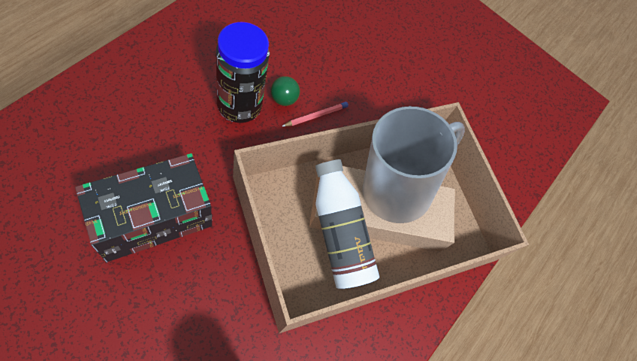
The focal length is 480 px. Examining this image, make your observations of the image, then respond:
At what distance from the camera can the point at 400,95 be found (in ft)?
2.329

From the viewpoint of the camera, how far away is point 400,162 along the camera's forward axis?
0.599 metres

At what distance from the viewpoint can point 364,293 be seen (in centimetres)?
57.8

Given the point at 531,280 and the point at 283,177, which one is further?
the point at 531,280

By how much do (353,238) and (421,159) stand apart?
0.446 ft

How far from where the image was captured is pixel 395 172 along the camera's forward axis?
46.8 cm

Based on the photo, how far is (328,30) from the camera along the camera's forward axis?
734 mm

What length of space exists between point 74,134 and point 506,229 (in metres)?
0.546

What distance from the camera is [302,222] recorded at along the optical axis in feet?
1.967

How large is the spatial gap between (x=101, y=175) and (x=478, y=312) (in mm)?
1248

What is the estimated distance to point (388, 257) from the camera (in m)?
0.602

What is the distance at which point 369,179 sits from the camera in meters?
0.528

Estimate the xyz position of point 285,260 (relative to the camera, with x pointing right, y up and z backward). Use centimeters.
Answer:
(-4.0, -9.6, -57.6)

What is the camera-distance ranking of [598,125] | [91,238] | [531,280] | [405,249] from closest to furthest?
[91,238] → [405,249] → [531,280] → [598,125]

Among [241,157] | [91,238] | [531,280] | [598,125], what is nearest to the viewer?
[91,238]

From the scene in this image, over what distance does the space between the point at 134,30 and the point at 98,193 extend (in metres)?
0.283

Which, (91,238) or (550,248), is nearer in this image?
(91,238)

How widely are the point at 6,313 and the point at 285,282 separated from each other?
0.968 feet

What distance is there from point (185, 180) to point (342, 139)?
0.201 meters

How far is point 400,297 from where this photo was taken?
1.928ft

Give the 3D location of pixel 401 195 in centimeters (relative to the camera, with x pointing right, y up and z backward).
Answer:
(8.7, -1.6, -50.2)

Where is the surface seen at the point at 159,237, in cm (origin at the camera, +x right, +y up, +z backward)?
(-17.8, -6.4, -53.7)

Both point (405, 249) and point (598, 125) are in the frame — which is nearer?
point (405, 249)
